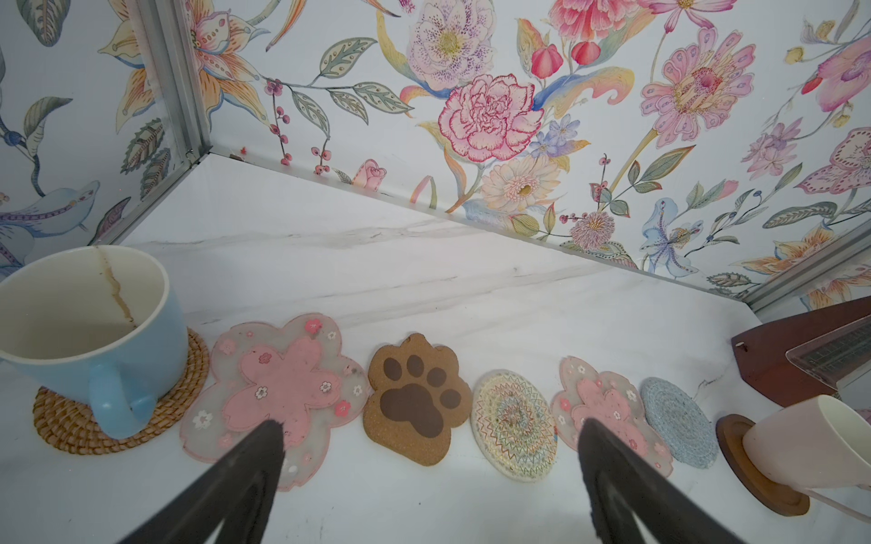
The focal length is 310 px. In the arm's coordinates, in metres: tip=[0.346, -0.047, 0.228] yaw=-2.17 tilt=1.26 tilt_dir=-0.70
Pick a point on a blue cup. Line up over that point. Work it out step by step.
Blue cup: at (94, 329)
Where the gripper would land: (348, 532)
Gap right in the picture: about -0.221 m
Gap up in the picture: about 0.108 m
Picture right, in the arm's axes = (cos(yaw), sin(yaw)) = (cos(-2.17), sin(-2.17)) = (-0.564, -0.826)
Picture up, in the arm's axes = (-sin(yaw), cos(yaw)) = (0.826, -0.564)
Move = gap right * picture right + gap up * picture up = -0.221 * (-0.564, -0.826) + 0.108 * (0.826, -0.564) = (0.214, 0.122) m
New position = tip + move = (0.346, -0.047) + (0.214, 0.122) = (0.560, 0.075) m
Length of the move = sqrt(0.214^2 + 0.122^2) = 0.246 m
Lined up already (within 0.02 m)? 0.246 >= 0.02, so no
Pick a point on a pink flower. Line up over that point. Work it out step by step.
Pink flower: at (283, 391)
Where the gripper would land: (348, 532)
Gap right in the picture: about -0.079 m
Gap up in the picture: about 0.096 m
Picture right, in the arm's axes = (cos(yaw), sin(yaw)) = (cos(-2.17), sin(-2.17)) = (-0.564, -0.826)
Picture up, in the arm's axes = (-sin(yaw), cos(yaw)) = (0.826, -0.564)
Move = gap right * picture right + gap up * picture up = -0.079 * (-0.564, -0.826) + 0.096 * (0.826, -0.564) = (0.124, 0.011) m
New position = tip + move = (0.346, -0.047) + (0.124, 0.011) = (0.470, -0.036) m
Length of the move = sqrt(0.124^2 + 0.011^2) = 0.124 m
Lined up already (within 0.02 m)? 0.124 >= 0.02, so no
